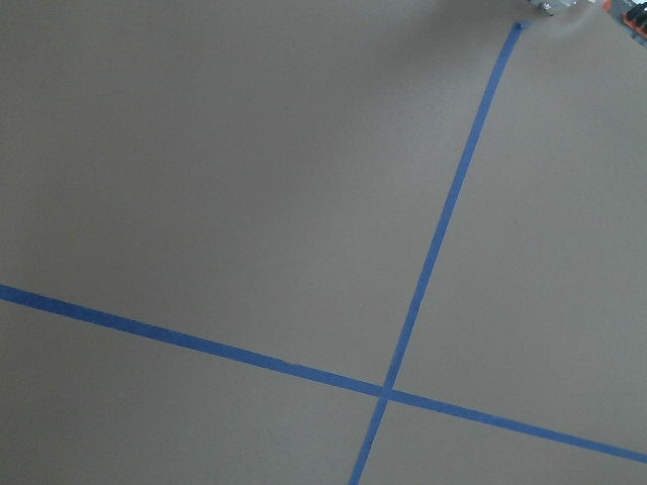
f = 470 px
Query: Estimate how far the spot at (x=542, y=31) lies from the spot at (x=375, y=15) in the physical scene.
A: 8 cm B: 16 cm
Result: B
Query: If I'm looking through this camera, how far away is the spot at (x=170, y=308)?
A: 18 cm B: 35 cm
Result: B
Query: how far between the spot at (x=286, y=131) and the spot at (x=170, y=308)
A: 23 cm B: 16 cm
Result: B
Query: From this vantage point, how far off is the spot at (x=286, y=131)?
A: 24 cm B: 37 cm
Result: B
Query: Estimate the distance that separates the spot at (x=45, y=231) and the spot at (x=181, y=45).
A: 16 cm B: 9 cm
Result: A
